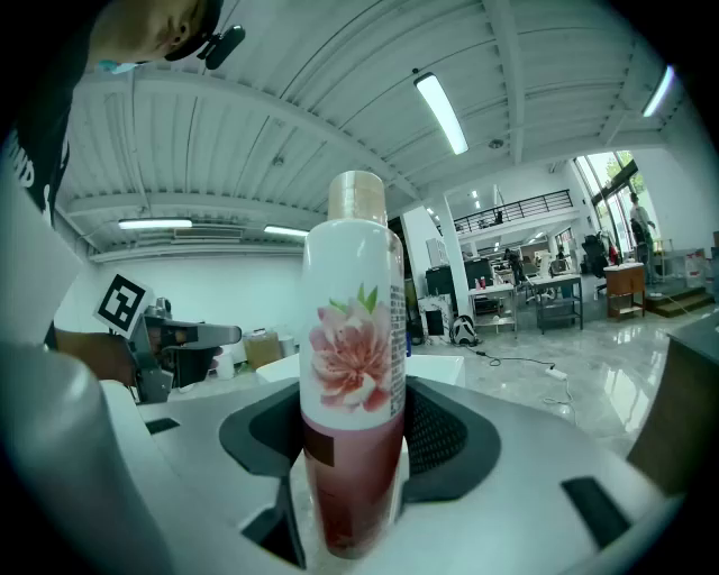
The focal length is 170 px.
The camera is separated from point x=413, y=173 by 246 cm.
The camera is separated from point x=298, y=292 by 425 cm.
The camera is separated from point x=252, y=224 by 277 cm.
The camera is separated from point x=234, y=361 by 281 cm.
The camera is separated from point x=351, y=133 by 154 cm.
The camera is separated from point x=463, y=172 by 238 cm.
